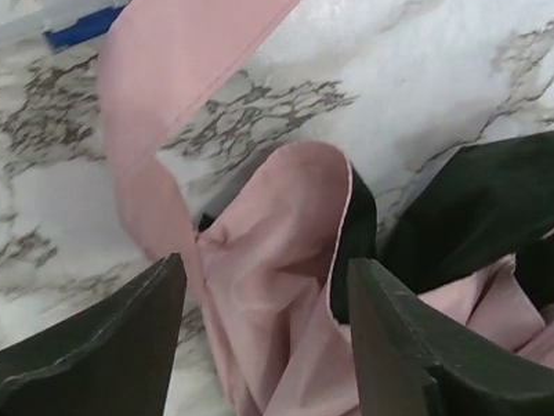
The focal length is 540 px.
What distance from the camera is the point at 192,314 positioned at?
0.405 feet

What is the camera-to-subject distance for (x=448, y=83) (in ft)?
0.76

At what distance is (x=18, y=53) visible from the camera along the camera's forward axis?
0.17 metres

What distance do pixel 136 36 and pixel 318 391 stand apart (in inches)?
5.08

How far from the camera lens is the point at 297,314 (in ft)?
0.69

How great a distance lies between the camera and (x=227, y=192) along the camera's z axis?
20.3cm

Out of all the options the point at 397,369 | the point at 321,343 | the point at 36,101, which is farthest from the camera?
the point at 321,343

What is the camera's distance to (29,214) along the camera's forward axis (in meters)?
0.18

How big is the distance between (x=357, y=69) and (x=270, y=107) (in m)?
0.04

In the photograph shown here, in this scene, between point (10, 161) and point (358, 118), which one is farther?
point (358, 118)

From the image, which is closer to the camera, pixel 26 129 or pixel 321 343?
pixel 26 129

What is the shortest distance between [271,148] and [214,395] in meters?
0.10

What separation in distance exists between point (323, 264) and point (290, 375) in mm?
43

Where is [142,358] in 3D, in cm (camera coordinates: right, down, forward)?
(-2.0, 2.2, 8.1)

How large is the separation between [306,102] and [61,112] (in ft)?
0.29

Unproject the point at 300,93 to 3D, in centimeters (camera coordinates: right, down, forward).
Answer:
(0.9, -4.3, 20.5)

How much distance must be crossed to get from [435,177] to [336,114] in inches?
1.87

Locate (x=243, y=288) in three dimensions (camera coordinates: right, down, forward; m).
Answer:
(-0.012, 0.029, 0.196)

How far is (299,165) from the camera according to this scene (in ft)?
0.65

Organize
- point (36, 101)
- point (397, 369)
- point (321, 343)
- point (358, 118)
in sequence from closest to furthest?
point (397, 369)
point (36, 101)
point (321, 343)
point (358, 118)

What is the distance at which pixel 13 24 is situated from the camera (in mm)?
164

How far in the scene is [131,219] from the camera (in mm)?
189

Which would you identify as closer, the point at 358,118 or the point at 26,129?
the point at 26,129
